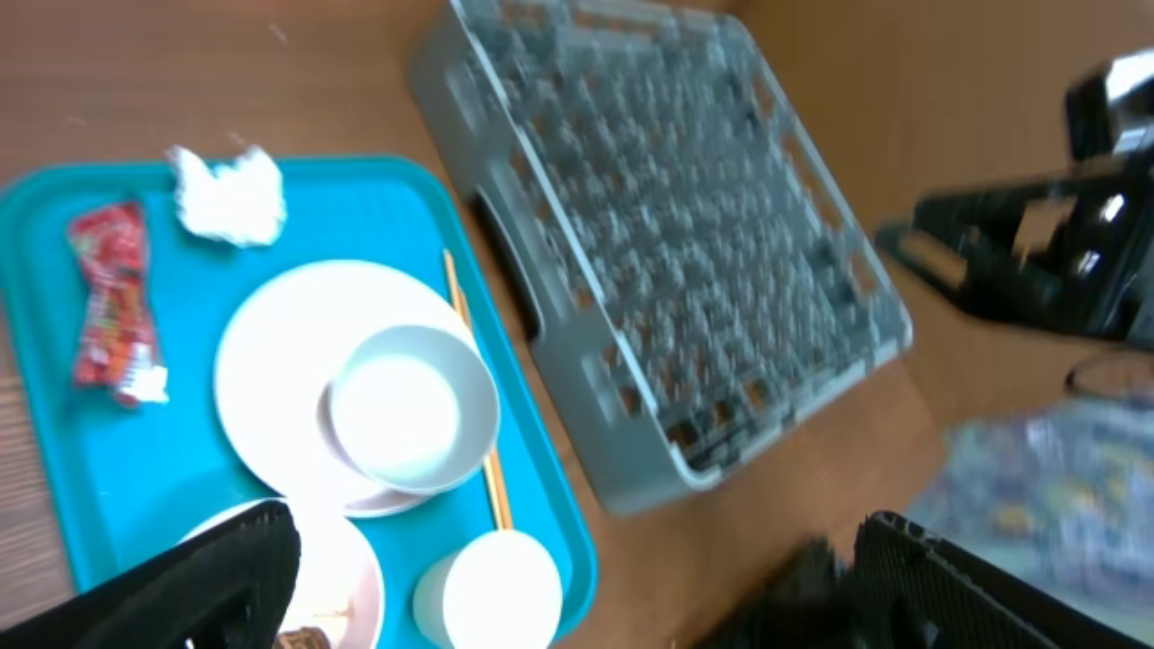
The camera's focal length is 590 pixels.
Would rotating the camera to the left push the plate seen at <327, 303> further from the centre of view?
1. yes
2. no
2
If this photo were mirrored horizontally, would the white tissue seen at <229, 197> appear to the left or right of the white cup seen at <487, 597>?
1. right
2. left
1
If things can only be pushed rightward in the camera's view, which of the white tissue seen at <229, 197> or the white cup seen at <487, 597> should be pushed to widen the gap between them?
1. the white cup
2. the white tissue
1
